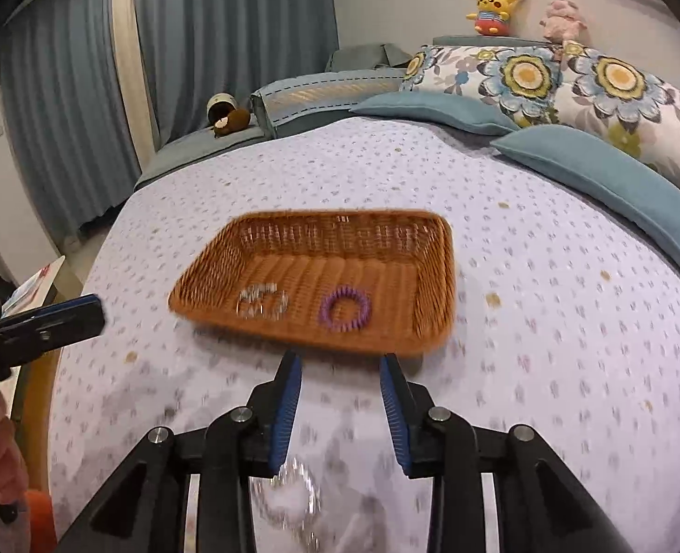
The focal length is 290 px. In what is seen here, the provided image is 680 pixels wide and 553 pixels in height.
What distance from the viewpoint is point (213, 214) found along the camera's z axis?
1.785 ft

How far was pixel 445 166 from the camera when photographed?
1.937 ft

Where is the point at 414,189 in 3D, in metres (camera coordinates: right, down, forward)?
(0.149, -0.176, 0.542)

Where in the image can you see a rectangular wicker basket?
(436, 276)

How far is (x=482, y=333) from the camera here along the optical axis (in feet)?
0.84

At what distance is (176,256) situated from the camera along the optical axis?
17.18 inches

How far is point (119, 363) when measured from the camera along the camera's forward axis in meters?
0.27

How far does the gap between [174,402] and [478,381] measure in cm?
29.2

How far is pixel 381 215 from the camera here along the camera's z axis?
332mm

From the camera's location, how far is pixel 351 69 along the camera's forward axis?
159.5cm

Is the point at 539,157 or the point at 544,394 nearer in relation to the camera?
the point at 544,394

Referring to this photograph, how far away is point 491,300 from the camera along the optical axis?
287 millimetres

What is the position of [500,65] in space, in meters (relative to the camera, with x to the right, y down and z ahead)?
(0.520, -0.695, 0.629)

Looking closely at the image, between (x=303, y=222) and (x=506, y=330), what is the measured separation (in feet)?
0.90

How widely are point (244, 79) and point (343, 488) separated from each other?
2.46m

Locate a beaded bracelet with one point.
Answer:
[262, 301]

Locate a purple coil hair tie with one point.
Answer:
[344,309]

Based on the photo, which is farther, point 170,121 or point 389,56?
point 170,121

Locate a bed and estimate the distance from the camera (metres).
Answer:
(552, 350), 0.223 metres

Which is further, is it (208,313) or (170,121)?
(170,121)

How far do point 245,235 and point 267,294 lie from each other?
11.2cm
